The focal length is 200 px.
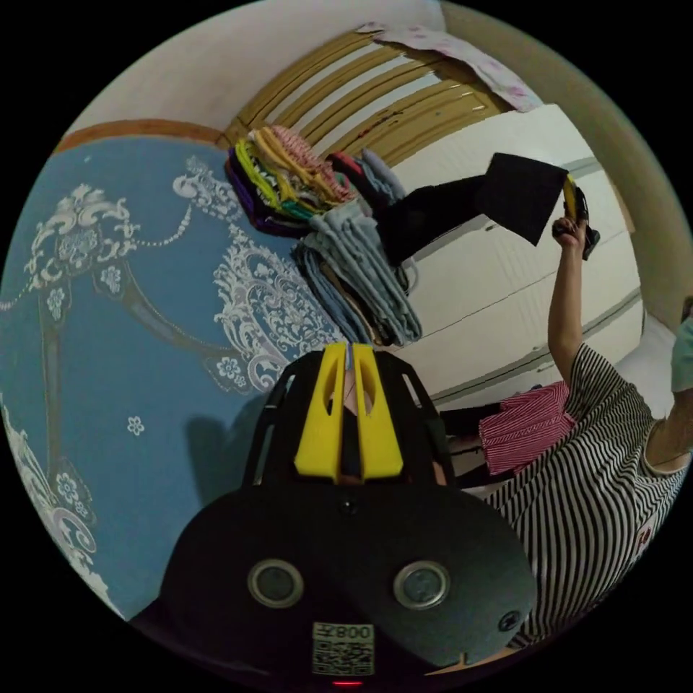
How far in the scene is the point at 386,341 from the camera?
0.731 meters

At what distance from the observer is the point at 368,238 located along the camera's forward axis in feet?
1.788

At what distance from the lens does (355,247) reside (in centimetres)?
54.8

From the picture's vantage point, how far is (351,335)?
2.337ft

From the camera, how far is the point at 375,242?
57.4 centimetres

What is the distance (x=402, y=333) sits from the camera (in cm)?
69.8

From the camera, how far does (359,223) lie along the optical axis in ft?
1.762

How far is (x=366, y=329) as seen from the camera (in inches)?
28.33
